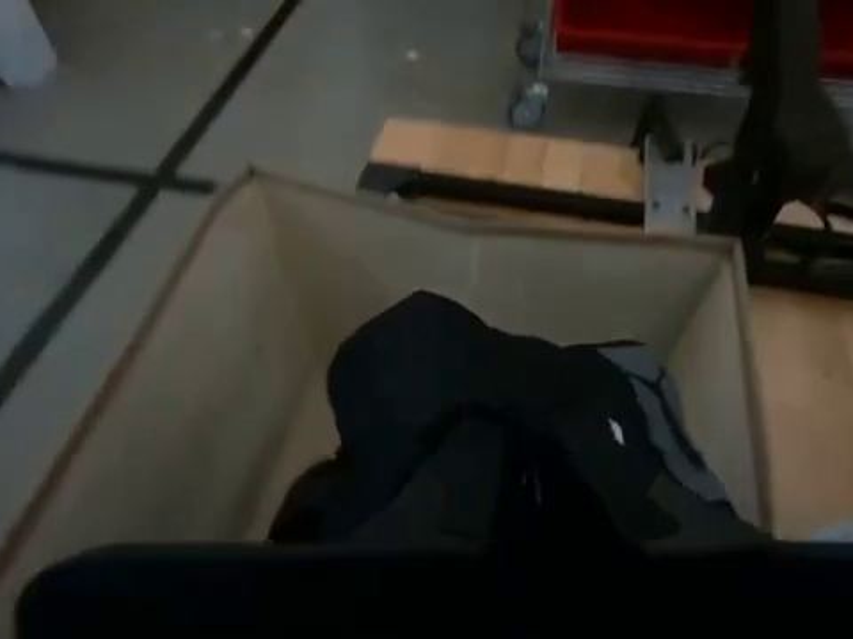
camera image wise should i go up or down to be aiming at the box at x=203, y=426
=> Down.
To grab the box at x=203, y=426, do I steer left or right?
=> Left.
Is the box at x=203, y=426 still farther away than 30cm along the line the tool tip is pointing?
=> No.
